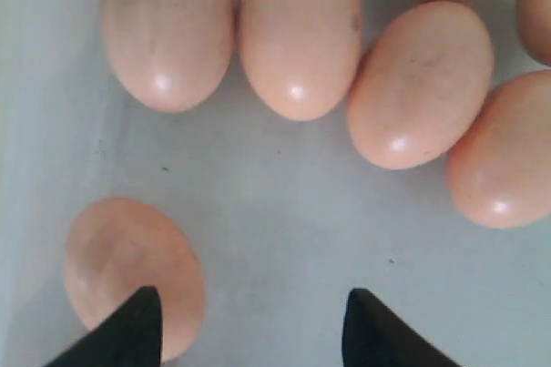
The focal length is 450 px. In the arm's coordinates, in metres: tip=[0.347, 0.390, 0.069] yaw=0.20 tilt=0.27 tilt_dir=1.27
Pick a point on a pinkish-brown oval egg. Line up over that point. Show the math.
Pinkish-brown oval egg: at (499, 166)
Spot straight below the gripper: (232, 257)
Offset right in the image ≈ 0.081 m
Offset up in the image ≈ 0.041 m
Image right, in the arm's axes = (cos(yaw), sin(yaw)) = (cos(0.20), sin(0.20)) = (0.980, 0.199)
Image up, in the arm's axes = (-sin(yaw), cos(yaw)) = (-0.199, 0.980)
Move = offset right × image right + offset up × image up = 0.081 × (0.980, 0.199) + 0.041 × (-0.199, 0.980) = (0.071, 0.056) m
New position = tip + move = (0.347, 0.390) + (0.071, 0.056) = (0.418, 0.446) m
Length of the move = √(0.071² + 0.056²) = 0.090 m
Lined up already (within 0.02 m)? 0.090 ≥ 0.02, so no
